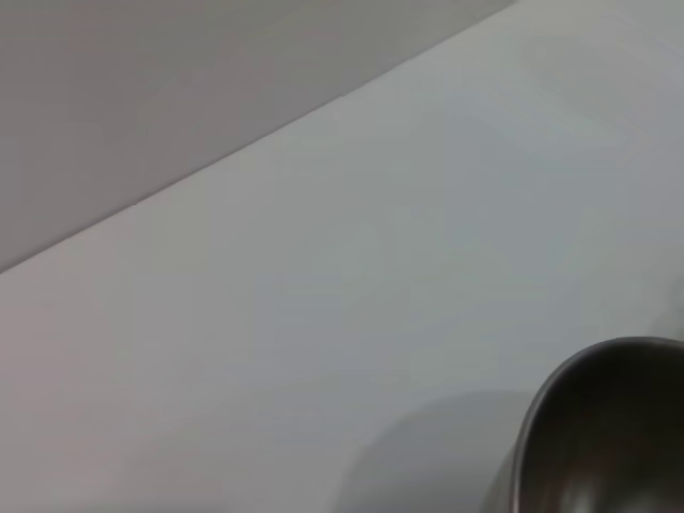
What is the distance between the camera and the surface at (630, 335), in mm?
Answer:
395
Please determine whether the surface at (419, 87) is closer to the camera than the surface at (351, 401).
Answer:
no
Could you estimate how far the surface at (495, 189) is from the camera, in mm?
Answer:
471
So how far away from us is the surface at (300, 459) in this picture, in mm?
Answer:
322
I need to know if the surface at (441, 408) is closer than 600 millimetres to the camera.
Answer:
yes
